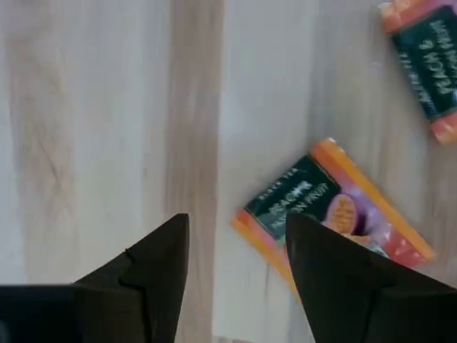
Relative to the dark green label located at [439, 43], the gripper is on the left.
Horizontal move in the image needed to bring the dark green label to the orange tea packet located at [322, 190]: left.
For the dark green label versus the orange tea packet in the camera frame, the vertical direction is up.
